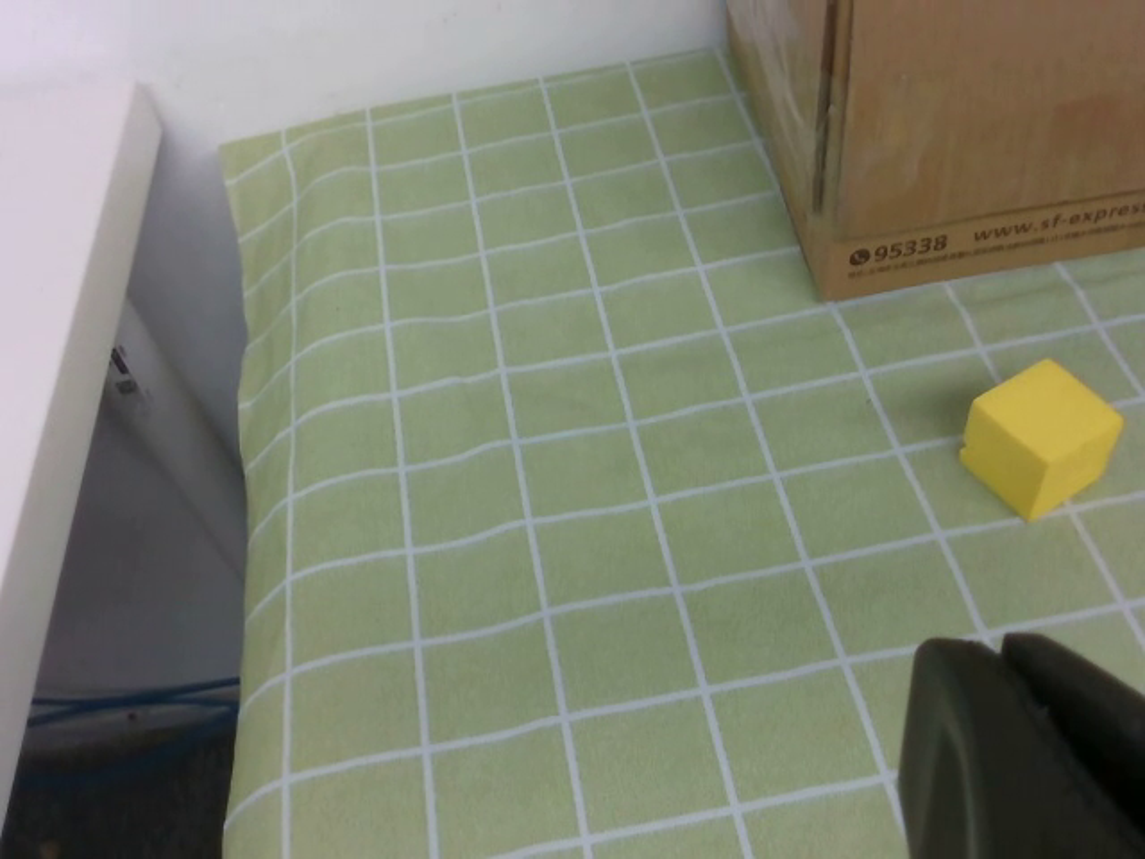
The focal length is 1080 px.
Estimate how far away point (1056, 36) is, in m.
0.374
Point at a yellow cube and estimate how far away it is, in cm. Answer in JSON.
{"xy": [1042, 435], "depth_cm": 37.6}
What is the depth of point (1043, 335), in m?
0.450
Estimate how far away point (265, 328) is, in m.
0.550
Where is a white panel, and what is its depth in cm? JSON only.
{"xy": [54, 358], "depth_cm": 47.1}
